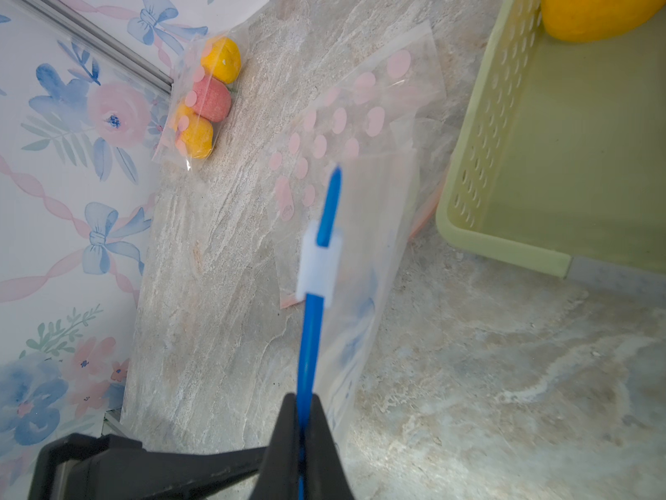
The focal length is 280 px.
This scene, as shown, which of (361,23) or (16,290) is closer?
(361,23)

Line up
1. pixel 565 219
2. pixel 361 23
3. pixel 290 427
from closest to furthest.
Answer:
pixel 290 427
pixel 565 219
pixel 361 23

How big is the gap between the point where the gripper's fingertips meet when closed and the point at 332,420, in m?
0.217

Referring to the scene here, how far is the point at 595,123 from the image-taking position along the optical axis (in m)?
0.222

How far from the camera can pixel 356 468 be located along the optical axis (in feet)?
0.871

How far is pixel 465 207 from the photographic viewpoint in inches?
8.18

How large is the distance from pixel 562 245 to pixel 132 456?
286 millimetres

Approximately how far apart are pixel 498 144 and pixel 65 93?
76.2cm

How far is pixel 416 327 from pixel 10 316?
65.8cm

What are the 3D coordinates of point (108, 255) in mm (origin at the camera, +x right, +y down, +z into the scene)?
(-490, 12, 563)

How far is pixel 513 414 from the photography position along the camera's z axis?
21.7cm

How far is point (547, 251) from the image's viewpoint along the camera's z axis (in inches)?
6.04

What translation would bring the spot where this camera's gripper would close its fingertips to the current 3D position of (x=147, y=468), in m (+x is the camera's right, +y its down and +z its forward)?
(-0.072, 0.039, 0.019)

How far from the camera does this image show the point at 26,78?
46.5 centimetres

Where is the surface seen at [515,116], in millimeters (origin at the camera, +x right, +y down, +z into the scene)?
(145, -100, 243)

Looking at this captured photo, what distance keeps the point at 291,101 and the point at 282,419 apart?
0.405 m

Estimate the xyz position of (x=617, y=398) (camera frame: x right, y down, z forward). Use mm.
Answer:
(175, 86, 194)

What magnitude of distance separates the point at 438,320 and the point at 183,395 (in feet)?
1.311

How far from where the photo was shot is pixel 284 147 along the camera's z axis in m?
0.389

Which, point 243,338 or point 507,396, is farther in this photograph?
point 243,338

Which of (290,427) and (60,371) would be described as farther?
(60,371)

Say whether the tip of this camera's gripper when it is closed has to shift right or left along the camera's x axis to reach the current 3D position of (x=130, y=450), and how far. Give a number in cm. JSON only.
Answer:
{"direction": "left", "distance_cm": 8.3}

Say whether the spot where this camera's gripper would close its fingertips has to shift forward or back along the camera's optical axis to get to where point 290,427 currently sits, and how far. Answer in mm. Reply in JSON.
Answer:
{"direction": "back", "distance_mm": 19}

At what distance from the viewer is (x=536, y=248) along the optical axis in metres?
0.156

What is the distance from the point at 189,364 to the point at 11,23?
0.664 meters

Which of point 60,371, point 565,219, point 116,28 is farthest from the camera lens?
point 116,28

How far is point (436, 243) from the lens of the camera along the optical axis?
0.867 feet
